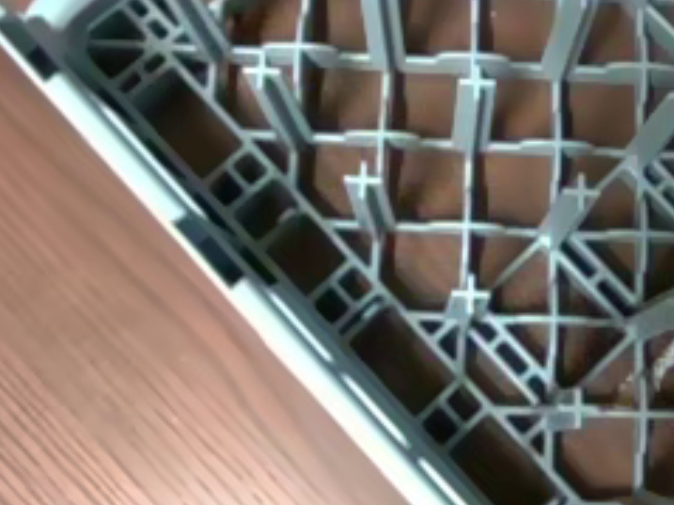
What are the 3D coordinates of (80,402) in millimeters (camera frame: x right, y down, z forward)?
(-103, 62, 405)

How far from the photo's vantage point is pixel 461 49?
40.6cm

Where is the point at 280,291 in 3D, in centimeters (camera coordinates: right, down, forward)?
(-2.0, 1.5, 36.3)

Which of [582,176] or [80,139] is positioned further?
[80,139]

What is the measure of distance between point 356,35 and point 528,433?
0.189 meters

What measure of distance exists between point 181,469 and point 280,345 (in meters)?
0.120

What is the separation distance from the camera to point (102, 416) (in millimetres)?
403

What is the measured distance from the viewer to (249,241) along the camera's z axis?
1.293ft

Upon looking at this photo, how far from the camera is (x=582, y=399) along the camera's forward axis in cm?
37.0

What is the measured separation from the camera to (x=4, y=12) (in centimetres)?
33.3

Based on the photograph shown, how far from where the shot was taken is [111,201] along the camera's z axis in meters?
0.417

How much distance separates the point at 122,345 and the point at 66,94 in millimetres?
124

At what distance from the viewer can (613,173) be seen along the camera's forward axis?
1.265ft

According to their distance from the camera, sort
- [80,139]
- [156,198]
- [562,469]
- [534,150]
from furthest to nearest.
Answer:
[80,139] > [534,150] > [562,469] > [156,198]

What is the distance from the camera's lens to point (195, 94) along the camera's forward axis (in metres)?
0.412

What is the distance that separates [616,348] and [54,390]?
0.235m

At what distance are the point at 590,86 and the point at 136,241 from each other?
210 mm

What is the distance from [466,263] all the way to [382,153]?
6.0cm

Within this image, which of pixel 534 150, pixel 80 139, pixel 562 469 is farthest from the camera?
pixel 80 139

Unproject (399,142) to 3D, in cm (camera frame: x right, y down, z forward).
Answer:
(2.8, -4.8, 39.8)

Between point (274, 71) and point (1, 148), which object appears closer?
point (274, 71)

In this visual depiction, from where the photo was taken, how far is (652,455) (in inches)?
14.50
